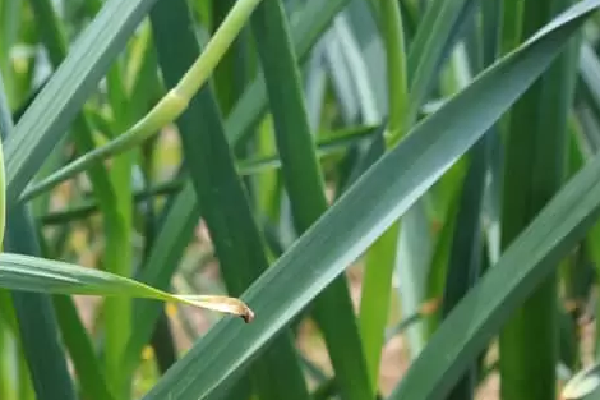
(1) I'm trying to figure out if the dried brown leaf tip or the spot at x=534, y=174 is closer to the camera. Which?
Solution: Pretty sure it's the dried brown leaf tip.
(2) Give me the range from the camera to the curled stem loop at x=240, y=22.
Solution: I'd say 41.1cm.
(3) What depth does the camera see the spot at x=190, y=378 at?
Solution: Its depth is about 46.3cm.
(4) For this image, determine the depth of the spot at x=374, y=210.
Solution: 46.3cm, roughly.
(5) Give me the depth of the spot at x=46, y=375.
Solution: 55.3cm or so.
